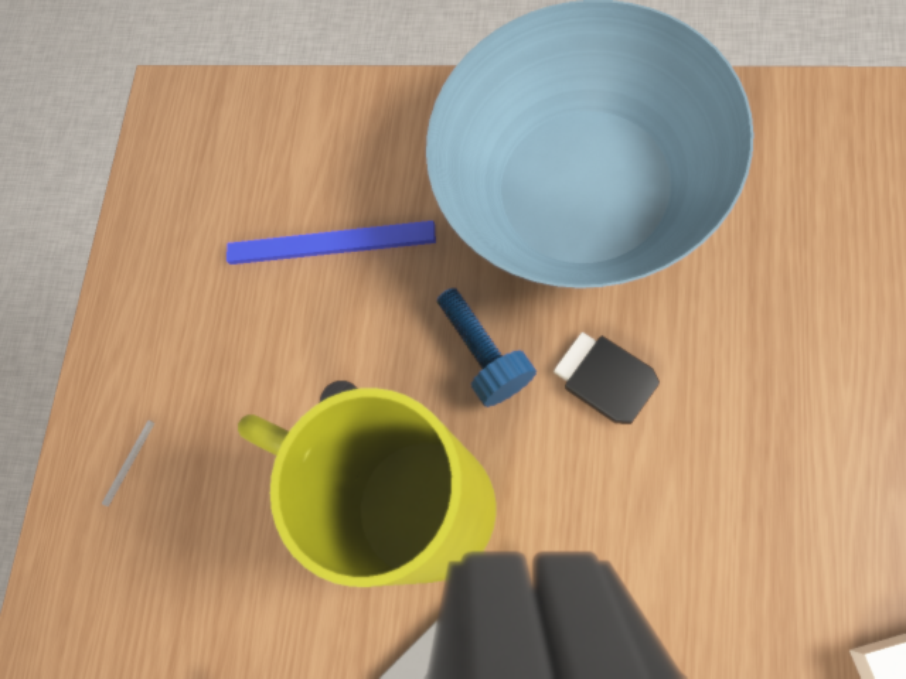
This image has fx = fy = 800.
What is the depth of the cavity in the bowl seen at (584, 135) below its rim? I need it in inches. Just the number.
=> 1.8
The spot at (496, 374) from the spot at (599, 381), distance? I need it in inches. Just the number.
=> 1.9
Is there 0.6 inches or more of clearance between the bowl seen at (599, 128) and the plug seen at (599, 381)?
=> Yes
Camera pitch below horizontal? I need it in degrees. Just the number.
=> 71
